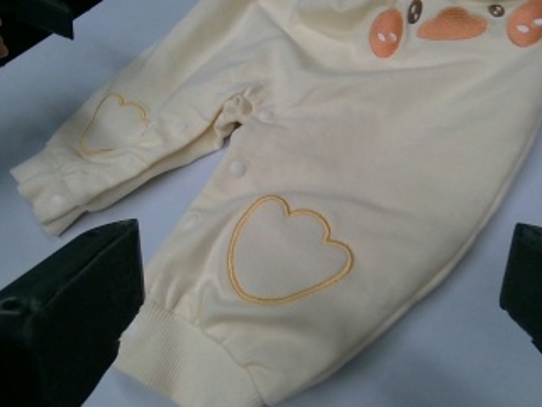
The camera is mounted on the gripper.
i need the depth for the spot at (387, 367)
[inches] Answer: The depth is 6 in.
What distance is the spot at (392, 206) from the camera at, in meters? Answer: It's about 0.19 m away.
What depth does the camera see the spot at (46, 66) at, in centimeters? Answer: It's roughly 43 cm from the lens.
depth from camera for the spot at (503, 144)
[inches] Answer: It's roughly 7 in from the lens.
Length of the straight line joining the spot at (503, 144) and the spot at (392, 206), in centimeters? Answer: It comes to 7 cm.
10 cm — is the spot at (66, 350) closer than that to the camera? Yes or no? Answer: Yes
